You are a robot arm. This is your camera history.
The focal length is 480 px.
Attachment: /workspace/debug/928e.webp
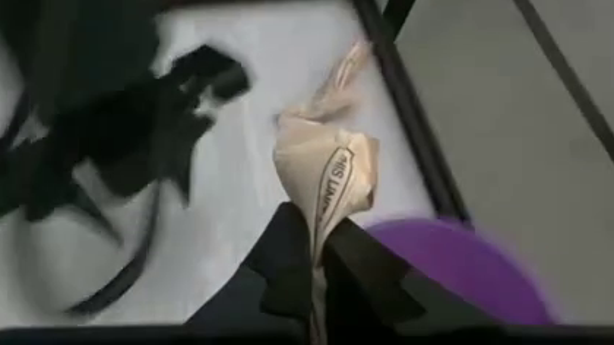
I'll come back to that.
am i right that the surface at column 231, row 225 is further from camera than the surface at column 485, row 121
no
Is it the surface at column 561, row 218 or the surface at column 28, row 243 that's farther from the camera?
surface at column 561, row 218
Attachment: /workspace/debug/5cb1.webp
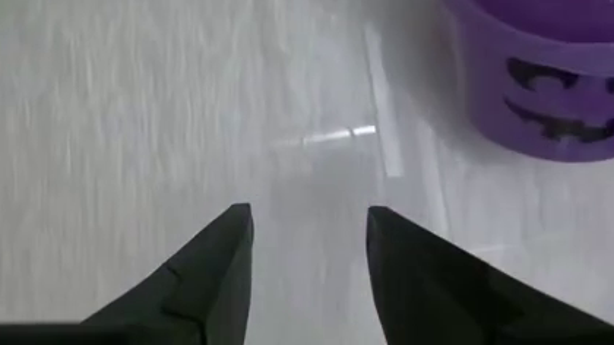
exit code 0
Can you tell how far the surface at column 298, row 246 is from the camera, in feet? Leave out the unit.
1.1
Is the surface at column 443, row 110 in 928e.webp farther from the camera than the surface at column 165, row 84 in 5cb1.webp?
yes
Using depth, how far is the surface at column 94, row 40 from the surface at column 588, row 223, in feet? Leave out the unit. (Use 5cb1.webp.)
1.2
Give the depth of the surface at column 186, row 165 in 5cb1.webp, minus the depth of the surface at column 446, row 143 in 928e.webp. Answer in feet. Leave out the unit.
-3.9
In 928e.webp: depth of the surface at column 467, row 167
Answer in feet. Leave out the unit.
4.9
